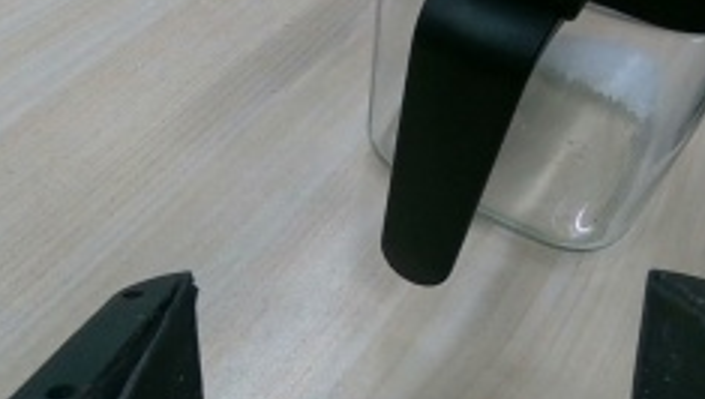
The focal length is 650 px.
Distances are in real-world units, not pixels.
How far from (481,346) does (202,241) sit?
0.071 m

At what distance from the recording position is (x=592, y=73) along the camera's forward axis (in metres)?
0.122

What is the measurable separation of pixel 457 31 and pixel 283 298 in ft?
0.249

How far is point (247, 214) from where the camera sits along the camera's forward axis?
0.539ft

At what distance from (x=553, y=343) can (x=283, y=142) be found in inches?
3.48

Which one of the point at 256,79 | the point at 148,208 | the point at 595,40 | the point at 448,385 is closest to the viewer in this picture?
the point at 595,40

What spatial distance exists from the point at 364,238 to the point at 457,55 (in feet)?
0.230

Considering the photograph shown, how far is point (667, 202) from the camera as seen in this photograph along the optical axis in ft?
0.569

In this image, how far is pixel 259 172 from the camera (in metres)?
0.174

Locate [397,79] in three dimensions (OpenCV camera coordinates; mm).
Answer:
(10, -27, 152)

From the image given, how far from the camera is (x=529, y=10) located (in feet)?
0.327

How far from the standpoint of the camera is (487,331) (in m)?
0.147

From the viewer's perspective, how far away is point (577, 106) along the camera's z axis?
0.419 ft

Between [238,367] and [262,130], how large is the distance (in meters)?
0.071

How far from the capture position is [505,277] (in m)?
0.157

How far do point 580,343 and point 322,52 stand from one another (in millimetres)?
116

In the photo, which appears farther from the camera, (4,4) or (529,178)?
(4,4)

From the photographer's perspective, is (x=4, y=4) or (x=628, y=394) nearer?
(x=628, y=394)

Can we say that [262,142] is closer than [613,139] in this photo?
No

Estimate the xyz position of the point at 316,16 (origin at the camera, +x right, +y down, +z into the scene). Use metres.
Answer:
(-0.011, -0.059, 0.217)

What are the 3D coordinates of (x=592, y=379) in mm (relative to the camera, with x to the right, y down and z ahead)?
(53, 40, 140)

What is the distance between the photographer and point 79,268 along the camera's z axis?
15.1 centimetres

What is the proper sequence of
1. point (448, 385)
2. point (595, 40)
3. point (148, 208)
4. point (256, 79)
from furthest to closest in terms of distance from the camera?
point (256, 79) > point (148, 208) > point (448, 385) > point (595, 40)
